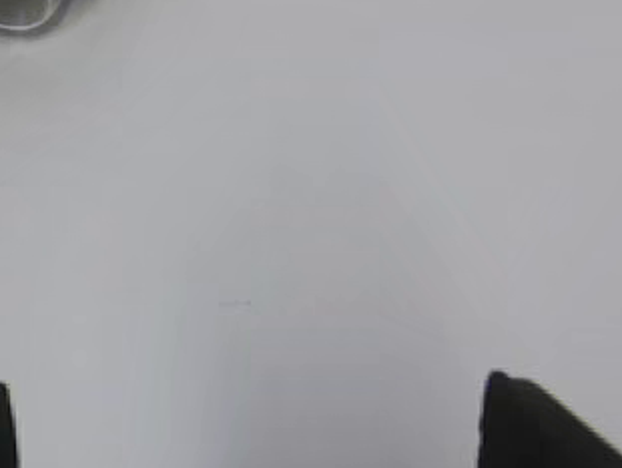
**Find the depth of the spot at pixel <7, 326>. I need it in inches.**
It's 15.1 inches away.

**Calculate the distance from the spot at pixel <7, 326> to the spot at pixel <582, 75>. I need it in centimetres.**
I'd say 28.3 centimetres.

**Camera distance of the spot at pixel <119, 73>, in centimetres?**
About 46.7 centimetres.

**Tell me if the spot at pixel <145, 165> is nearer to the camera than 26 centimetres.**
no

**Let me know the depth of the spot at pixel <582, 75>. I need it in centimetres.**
46.8 centimetres, roughly.

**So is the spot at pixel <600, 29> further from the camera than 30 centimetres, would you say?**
yes

